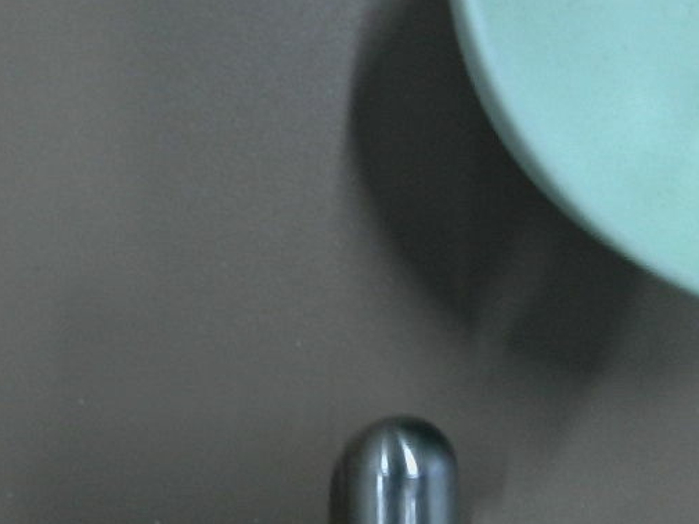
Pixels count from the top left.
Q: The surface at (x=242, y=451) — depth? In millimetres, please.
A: 157 millimetres
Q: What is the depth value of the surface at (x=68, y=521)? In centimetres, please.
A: 15.6 centimetres
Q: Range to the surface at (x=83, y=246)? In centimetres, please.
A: 15.2 centimetres
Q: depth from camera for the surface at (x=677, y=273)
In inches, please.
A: 4.0 inches
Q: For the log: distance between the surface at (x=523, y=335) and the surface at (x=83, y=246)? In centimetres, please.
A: 10.9 centimetres
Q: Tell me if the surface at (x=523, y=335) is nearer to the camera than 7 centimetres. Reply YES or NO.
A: NO
